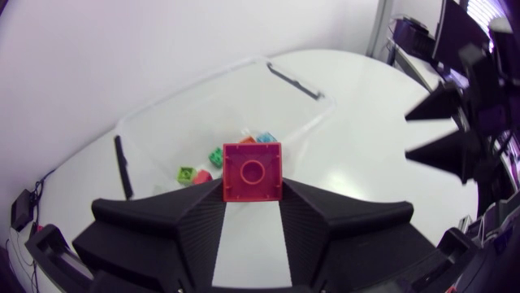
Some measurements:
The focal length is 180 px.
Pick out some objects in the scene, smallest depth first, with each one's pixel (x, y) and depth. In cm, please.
green toy block: [185, 174]; 34.1 cm
green toy block: [215, 157]; 36.3 cm
clear plastic bin: [257, 96]; 37.7 cm
blue toy block: [265, 137]; 38.6 cm

